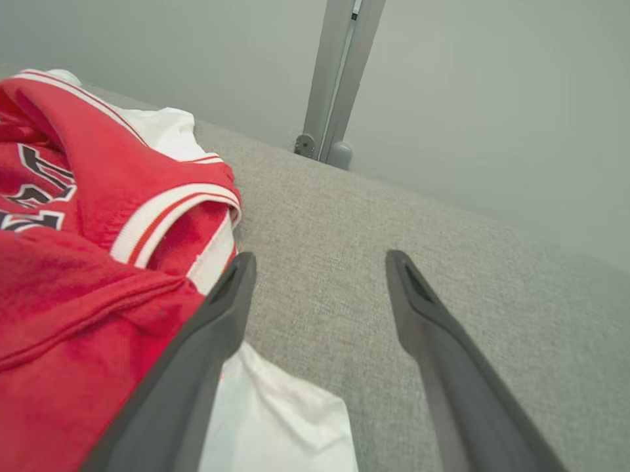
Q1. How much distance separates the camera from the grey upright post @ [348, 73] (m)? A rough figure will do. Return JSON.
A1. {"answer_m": 0.50}

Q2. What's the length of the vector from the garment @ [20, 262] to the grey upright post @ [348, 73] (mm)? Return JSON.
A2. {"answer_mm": 492}

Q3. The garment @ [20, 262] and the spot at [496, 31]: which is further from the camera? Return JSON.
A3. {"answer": "spot at [496, 31]"}

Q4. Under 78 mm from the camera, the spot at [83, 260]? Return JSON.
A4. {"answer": false}

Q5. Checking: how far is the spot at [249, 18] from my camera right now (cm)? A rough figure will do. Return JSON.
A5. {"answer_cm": 48}

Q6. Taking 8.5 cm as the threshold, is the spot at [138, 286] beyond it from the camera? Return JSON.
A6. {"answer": true}

